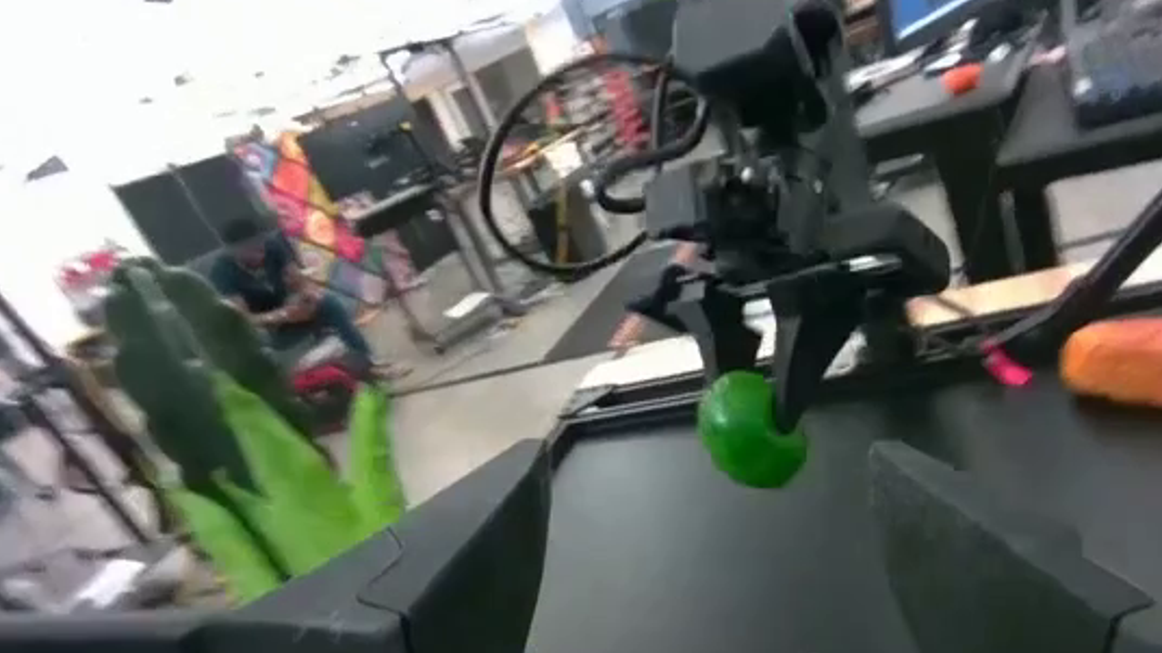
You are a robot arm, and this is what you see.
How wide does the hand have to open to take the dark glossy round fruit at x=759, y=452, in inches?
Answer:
Roughly 1.5 inches
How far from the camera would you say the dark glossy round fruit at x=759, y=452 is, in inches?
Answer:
Roughly 14.2 inches
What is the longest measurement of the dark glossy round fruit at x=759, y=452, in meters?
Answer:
Roughly 0.064 meters
